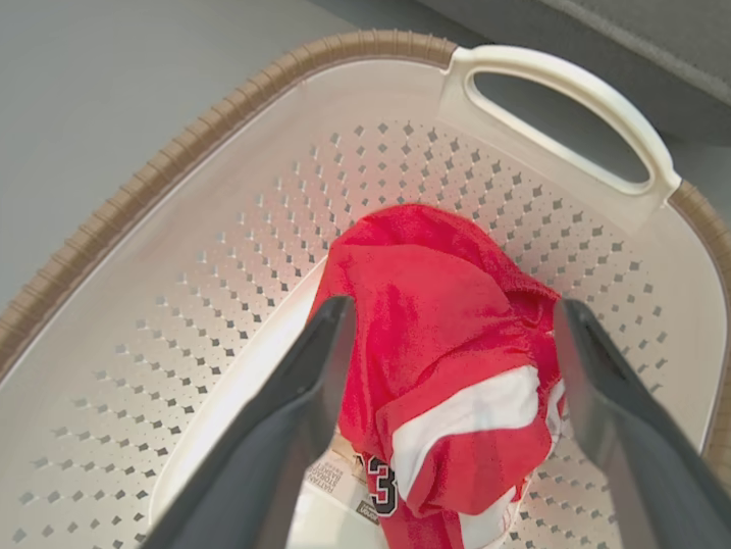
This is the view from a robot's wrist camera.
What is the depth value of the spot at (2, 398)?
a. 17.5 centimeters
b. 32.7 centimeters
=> a
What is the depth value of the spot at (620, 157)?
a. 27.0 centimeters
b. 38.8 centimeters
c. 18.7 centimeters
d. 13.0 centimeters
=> b
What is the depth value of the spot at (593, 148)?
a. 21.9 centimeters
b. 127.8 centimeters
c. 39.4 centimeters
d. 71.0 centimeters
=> c
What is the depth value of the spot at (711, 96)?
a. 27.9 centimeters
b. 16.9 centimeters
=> a
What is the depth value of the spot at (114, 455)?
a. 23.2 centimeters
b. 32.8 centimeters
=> a
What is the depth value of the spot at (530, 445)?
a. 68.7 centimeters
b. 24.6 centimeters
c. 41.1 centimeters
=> b
